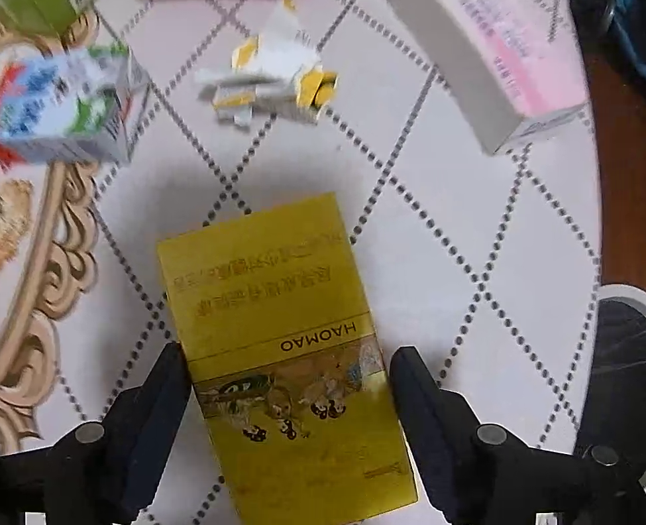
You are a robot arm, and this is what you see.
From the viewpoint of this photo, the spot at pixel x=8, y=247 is 17.9 centimeters away.
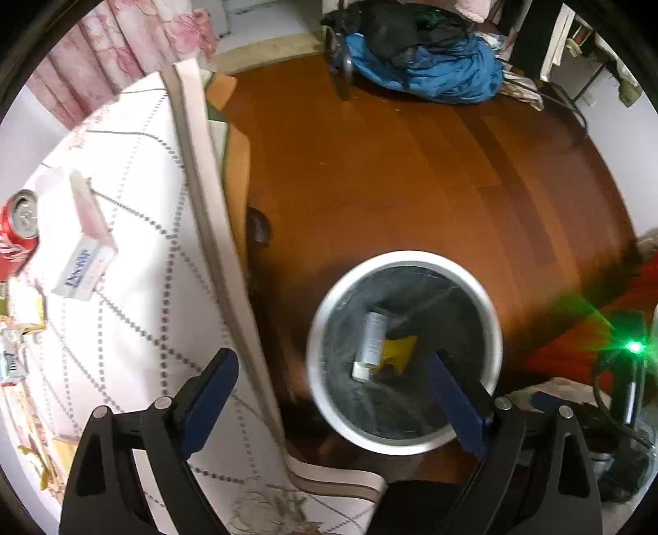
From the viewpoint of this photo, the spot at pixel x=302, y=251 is 57.5 centimeters away.
